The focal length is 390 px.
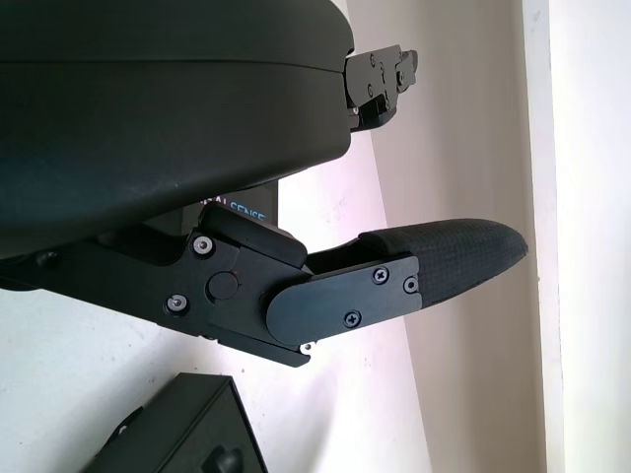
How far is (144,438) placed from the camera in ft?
0.447

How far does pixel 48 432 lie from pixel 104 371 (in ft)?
0.076

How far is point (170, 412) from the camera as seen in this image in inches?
5.71

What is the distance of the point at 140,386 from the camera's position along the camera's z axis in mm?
154

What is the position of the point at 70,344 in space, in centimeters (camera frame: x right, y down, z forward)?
(-8.4, 3.8, 13.2)

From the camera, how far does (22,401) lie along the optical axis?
11.9cm

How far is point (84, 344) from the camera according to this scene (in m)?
0.136

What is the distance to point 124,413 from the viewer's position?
14.7 centimetres

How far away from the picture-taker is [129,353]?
151mm

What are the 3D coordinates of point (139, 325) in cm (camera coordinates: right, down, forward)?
(-7.1, 3.7, 15.6)

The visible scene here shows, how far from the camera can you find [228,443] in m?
0.152

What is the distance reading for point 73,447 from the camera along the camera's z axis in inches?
5.16

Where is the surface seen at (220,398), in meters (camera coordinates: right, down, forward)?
(-0.037, 0.064, 0.151)
